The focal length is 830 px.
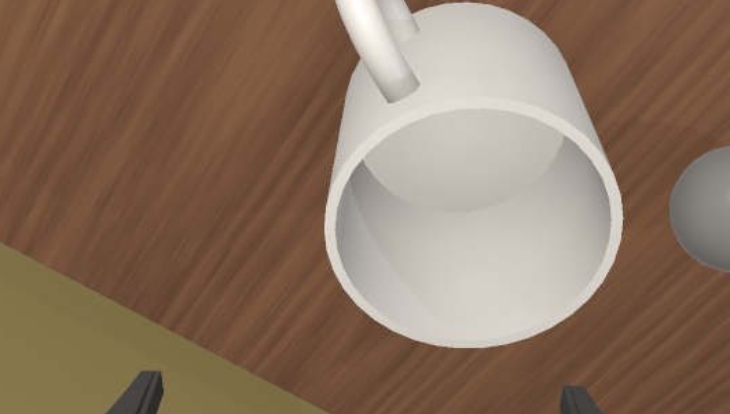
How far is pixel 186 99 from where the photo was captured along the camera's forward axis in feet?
0.966

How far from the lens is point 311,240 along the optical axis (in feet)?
1.056

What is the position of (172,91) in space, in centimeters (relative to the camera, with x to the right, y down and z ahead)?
(-6.8, -4.1, 29.3)

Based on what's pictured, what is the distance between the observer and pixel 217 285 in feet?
1.100

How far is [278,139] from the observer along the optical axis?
0.987 ft

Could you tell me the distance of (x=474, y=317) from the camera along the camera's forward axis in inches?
9.96

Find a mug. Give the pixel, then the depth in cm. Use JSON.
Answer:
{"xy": [462, 180], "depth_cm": 30.1}

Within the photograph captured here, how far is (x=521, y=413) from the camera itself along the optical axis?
0.362 metres

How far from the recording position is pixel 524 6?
272 mm

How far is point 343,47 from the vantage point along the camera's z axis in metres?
0.282
